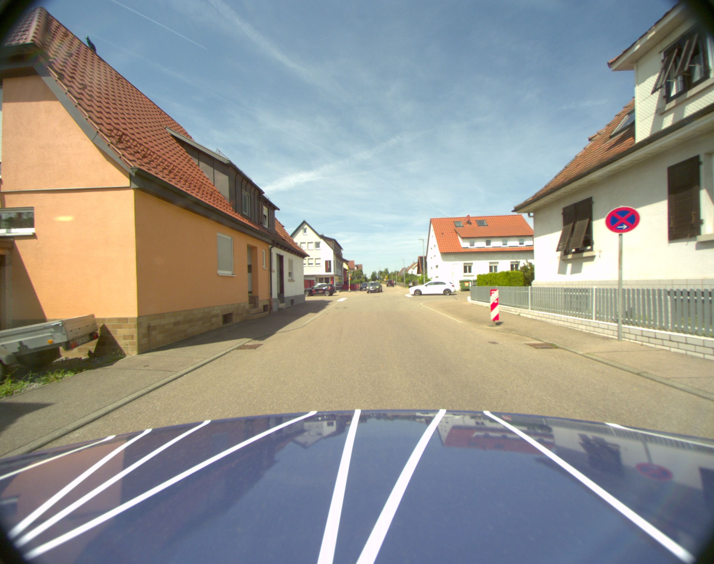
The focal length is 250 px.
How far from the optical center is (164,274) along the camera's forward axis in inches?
245

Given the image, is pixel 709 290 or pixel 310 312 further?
pixel 310 312

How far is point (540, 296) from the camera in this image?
8579mm

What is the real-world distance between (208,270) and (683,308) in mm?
11274

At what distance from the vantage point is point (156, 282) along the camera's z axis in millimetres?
5957

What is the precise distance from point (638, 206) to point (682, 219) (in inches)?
42.9

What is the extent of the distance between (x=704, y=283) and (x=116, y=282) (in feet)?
39.9

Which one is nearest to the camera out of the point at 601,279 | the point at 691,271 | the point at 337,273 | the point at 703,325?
the point at 703,325

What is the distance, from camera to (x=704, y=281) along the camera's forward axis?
16.7ft

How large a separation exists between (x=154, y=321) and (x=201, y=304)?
1.74 m

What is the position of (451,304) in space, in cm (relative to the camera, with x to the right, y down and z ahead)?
(573, 124, 1539)

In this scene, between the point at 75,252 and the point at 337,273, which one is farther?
the point at 337,273

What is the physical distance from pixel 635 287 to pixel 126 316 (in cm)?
1202

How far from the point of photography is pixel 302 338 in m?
7.68

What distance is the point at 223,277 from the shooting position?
881 centimetres

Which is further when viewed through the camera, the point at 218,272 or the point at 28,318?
the point at 218,272

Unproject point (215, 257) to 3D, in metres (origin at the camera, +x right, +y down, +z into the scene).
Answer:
(-4.73, -0.92, 8.29)

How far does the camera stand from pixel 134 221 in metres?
5.42

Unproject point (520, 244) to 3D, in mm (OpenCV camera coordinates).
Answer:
(20604, -5124, 31900)

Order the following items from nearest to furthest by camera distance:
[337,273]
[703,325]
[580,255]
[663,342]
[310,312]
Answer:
1. [703,325]
2. [663,342]
3. [580,255]
4. [310,312]
5. [337,273]

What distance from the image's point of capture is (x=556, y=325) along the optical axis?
7749mm

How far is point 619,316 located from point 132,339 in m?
11.7

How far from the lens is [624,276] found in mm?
6659
